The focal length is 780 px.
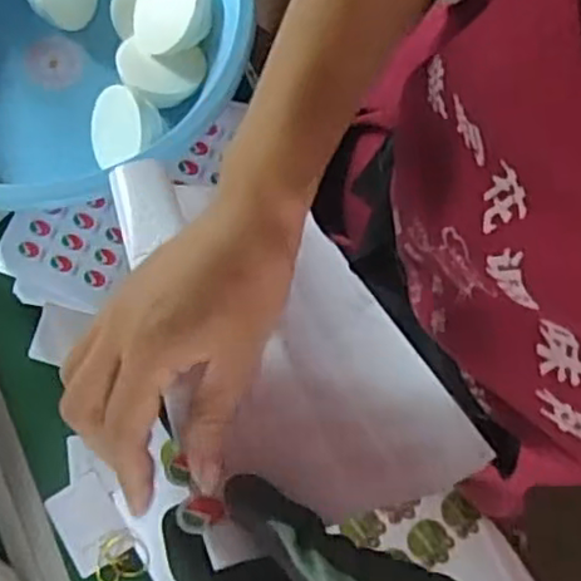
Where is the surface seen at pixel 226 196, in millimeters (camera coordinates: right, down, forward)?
(-28, -42, 342)

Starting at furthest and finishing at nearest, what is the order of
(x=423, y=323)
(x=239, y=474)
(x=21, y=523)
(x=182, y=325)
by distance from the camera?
(x=21, y=523) → (x=423, y=323) → (x=239, y=474) → (x=182, y=325)

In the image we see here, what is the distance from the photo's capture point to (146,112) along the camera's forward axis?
682mm

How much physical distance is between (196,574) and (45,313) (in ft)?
1.27

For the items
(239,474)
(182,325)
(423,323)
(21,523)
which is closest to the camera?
(182,325)

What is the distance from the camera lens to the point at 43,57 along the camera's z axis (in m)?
0.74

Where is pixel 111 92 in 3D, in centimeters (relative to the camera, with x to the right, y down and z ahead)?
(-16.0, -17.7, 67.2)

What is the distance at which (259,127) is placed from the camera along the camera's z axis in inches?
13.84

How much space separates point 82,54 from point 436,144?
0.48m

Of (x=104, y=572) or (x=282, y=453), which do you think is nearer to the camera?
(x=282, y=453)

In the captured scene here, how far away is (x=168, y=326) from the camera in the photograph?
328mm

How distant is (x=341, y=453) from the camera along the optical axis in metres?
0.40

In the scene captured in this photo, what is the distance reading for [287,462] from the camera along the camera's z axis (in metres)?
0.39

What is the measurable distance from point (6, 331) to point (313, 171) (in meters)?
0.43

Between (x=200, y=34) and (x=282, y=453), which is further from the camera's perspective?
(x=200, y=34)

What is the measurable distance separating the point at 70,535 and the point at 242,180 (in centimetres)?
43.5

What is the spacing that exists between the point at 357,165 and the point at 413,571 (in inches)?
10.16

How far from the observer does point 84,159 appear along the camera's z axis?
2.426ft

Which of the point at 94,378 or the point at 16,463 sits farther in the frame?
the point at 16,463

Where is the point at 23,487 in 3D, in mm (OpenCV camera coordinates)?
(-227, 167, 664)

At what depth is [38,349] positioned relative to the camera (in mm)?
689

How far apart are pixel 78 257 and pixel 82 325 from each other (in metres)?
0.06

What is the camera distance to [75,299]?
0.69 m
